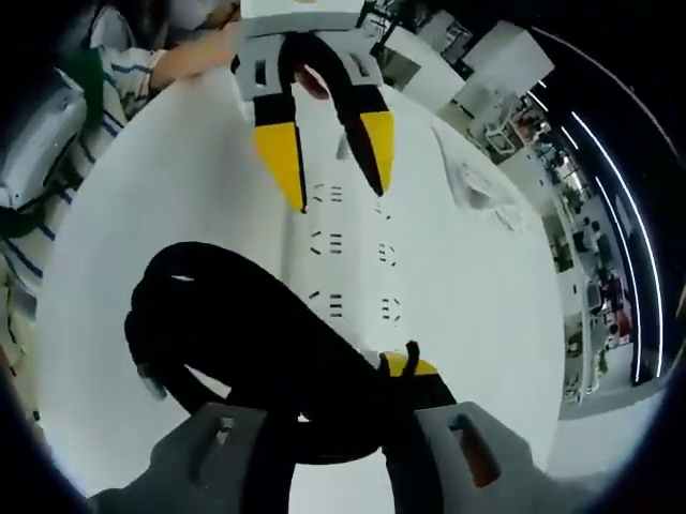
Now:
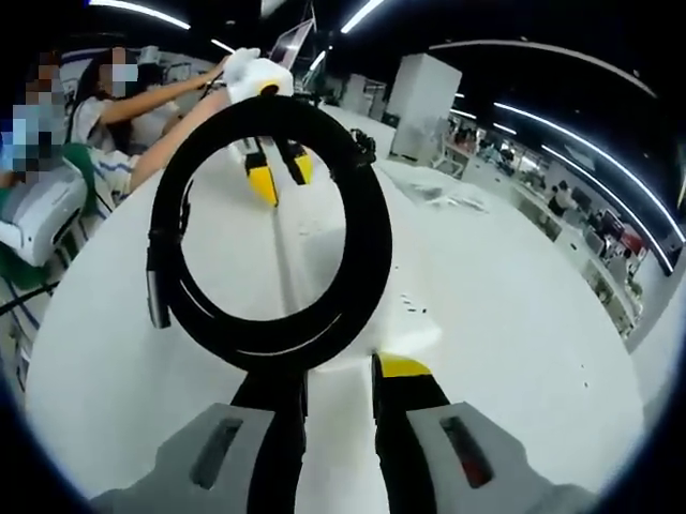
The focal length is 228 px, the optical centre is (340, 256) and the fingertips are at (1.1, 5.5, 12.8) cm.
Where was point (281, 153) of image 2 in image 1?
[335, 98]
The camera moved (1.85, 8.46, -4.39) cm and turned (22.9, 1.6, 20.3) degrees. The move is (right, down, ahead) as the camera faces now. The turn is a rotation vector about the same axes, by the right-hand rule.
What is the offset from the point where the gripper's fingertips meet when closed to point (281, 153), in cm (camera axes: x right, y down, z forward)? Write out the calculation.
Same point in image 1: (335, 98)
Lens distortion: significant, but it mostly cancels in the depth
Corrected for the turn = (335, 98) rotated by (-22.9, -1.6, -20.3) degrees = (298, 217)
Parallax in y = 217 − 153 = 64 px
Pixels from centre = 217 − 256 = -39 px
Depth = (focal length × move down − pixels from centre × move ahead) ÷ parallax = (228 × 8.46 − (-39) × (-4.39)) ÷ 64 = (1928.88 − 171.21) ÷ 64 = 1757.67 ÷ 64 = 27.5 cm
Right of the camera ≈ -8.0 cm
Down from the camera ≈ -13.8 cm
From the fingertips = (right, down, depth) − fingertips = (-8.0, -13.8, 27.5) − (1.1, 5.5, 12.8) = (-9.1, -19.3, 14.7) cm
Between the fingers? no
